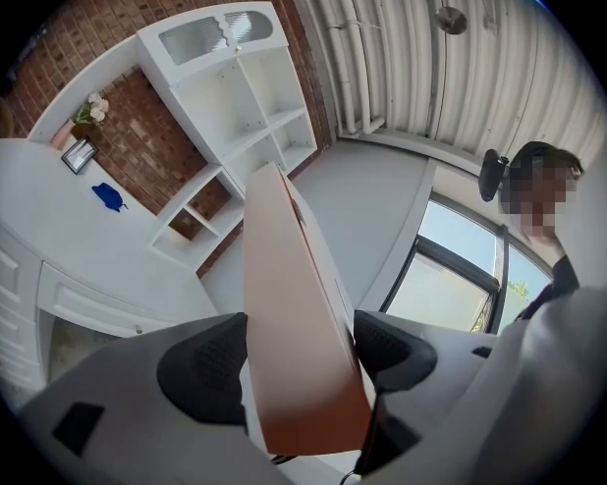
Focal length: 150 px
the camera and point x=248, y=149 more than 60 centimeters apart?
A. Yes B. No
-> A
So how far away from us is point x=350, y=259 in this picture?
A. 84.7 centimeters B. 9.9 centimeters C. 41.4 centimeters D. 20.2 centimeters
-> A
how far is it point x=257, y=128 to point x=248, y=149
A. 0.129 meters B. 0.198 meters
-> B
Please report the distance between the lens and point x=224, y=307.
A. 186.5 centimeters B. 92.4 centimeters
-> B
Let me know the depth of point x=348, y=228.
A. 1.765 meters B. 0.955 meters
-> B
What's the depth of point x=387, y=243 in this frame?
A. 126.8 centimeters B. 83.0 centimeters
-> B
